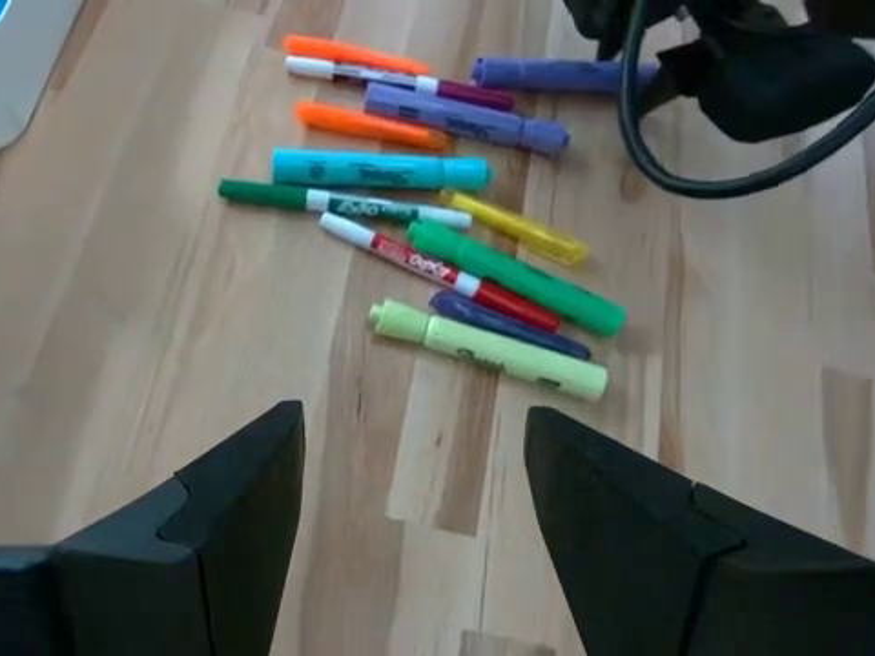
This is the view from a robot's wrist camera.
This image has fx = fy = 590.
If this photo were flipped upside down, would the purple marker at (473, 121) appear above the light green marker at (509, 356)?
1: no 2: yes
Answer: 1
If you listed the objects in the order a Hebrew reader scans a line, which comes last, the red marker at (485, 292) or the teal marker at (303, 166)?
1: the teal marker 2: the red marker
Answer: 1
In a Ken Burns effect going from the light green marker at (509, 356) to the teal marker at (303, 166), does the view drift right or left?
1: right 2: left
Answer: 2
